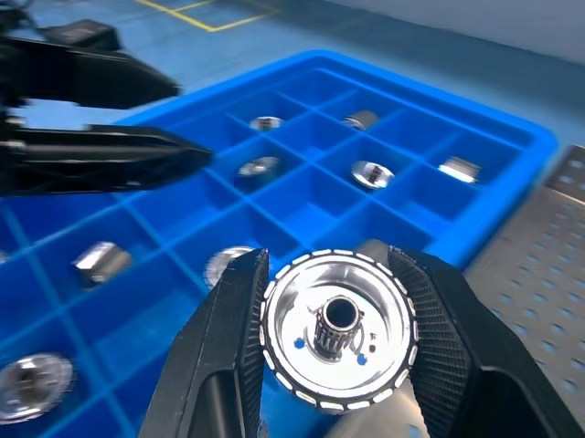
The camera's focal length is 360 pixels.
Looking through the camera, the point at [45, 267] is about 20 cm away.
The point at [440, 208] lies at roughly 27 cm from the camera.
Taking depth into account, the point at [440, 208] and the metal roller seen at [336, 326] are 21 cm apart.
